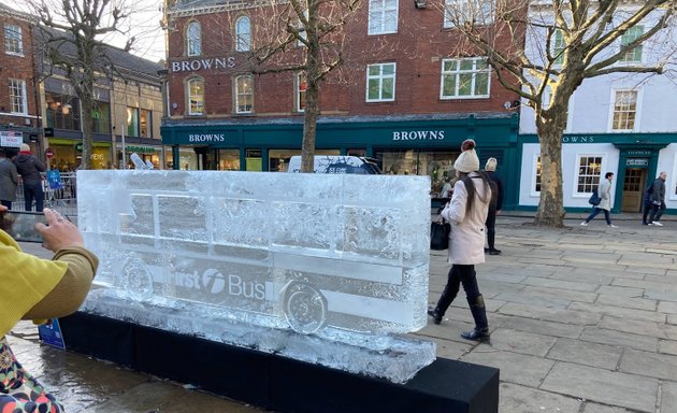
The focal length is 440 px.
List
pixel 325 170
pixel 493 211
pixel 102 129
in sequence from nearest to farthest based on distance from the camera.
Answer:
pixel 493 211 < pixel 325 170 < pixel 102 129

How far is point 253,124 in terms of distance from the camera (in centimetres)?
2255

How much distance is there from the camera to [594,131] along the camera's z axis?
1836 centimetres

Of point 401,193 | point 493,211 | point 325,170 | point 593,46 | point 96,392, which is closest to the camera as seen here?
point 401,193

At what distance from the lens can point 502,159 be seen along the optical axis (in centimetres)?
1883

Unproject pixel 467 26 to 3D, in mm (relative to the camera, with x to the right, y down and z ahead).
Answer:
(3634, -5052, 12305)

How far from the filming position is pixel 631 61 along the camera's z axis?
17953mm

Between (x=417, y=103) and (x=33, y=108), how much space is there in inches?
995

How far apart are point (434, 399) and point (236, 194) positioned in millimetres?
1848

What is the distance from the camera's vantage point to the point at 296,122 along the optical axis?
2172 cm

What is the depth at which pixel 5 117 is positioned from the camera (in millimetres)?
26984

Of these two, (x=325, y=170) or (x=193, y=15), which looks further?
(x=193, y=15)

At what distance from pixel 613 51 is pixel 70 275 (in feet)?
68.6

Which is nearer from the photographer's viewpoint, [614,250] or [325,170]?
[614,250]

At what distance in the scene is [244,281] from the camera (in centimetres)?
313

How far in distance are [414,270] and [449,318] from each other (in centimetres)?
266

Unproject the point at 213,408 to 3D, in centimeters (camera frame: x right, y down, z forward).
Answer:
(-85, 136, 296)

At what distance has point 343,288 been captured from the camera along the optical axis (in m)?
2.73

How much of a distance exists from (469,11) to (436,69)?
6714mm

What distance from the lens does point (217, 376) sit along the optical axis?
310 centimetres

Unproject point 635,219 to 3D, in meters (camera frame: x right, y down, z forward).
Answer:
(11.20, 0.51, 16.53)

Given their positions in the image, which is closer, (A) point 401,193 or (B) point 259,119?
(A) point 401,193

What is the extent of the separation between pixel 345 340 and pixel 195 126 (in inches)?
912
